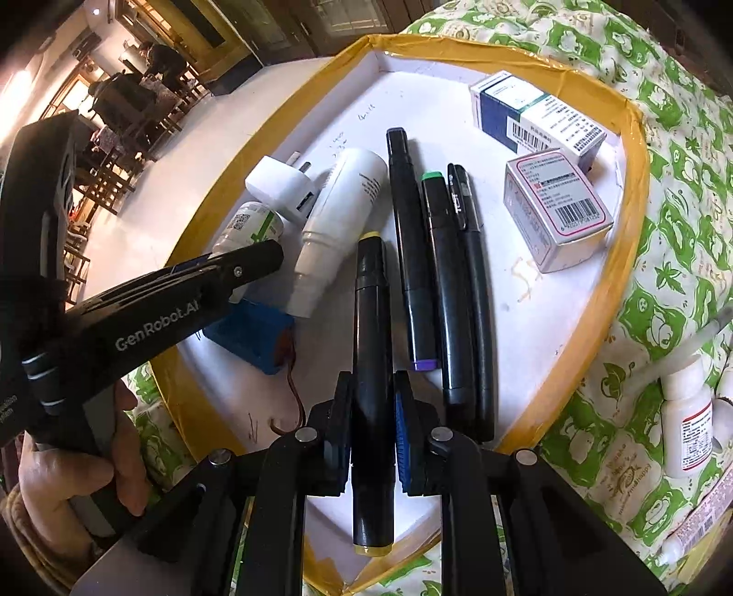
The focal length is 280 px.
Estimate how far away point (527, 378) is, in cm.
11.0
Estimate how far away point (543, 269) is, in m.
0.114
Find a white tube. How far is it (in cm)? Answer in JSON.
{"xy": [336, 229], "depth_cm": 13.3}
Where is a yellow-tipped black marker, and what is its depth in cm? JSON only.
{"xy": [372, 366], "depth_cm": 10.3}
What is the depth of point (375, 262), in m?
0.130
